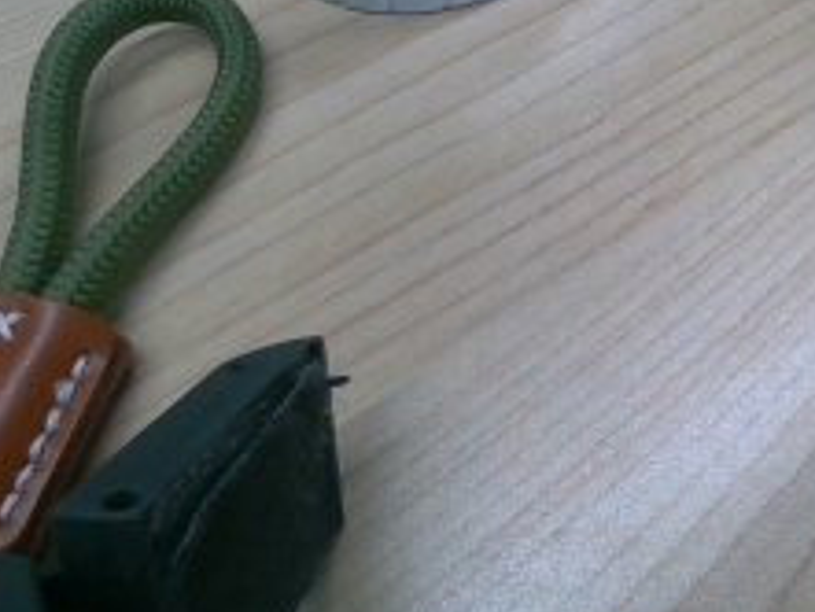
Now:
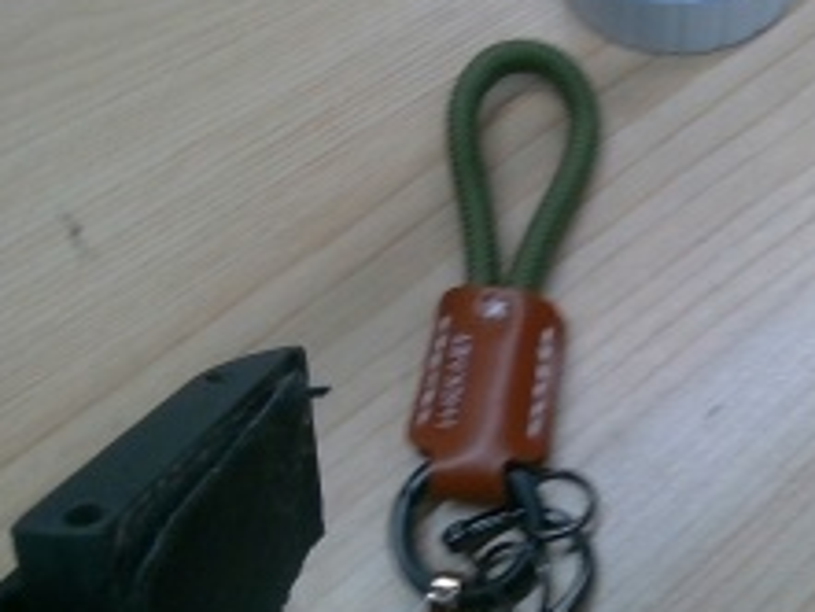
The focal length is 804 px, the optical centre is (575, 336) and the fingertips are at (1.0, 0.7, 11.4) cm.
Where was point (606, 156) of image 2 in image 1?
[265, 133]
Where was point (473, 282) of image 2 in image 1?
out of view
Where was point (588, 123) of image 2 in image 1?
[231, 86]
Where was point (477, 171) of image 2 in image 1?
[68, 145]
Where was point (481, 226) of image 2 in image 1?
[39, 217]
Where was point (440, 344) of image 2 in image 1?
out of view
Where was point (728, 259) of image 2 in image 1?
[396, 274]
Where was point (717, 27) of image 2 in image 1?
out of view
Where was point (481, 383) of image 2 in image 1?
out of view
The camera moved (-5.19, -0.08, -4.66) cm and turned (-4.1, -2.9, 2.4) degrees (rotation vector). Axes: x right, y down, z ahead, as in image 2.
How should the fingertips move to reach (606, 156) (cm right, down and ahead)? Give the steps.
Match in image 1: (265, 133)
Lens distortion: small
Without the rotation = (265, 133) rotated by (4.1, 2.9, -2.4) degrees = (296, 87)
Disparity in x = 296 − 606 = -310 px
Pixels from centre = 296 − 575 = -279 px
Depth = (focal length × move right − pixels from centre × move ahead) / disparity = (804 × (-5.19) − (-279) × (-4.66)) / (-310) = (-4172.76 − 1300.14) / (-310) = -5472.9 / (-310) = 17.7 cm
Right of the camera = (x − centre x) × depth / focal length = (606 − 575) × 17.7 / 804 = 0.7 cm
Down from the camera = (y − centre y) × depth / focal length = (156 − 336) × 17.7 / 804 = -4.0 cm
Offset = (right, down, depth) − fingertips = (0.7, -4.0, 17.7) − (1.0, 0.7, 11.4) = (-0.3, -4.7, 6.3) cm
Between the fingers? no
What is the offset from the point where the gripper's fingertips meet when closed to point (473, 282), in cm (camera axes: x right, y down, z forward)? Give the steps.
Match in image 1: out of view, so can't triangulate
Depth by eye ≈ 15.6 cm
Right of the camera = (x − centre x) × depth / focal length = (473 − 575) × 15.6 / 804 = -2.0 cm
Down from the camera = (y − centre y) × depth / focal length = (282 − 336) × 15.6 / 804 = -1.0 cm
Offset = (right, down, depth) − fingertips = (-2.0, -1.0, 15.6) − (1.0, 0.7, 11.4) = (-3.0, -1.7, 4.2) cm
Between the fingers? no
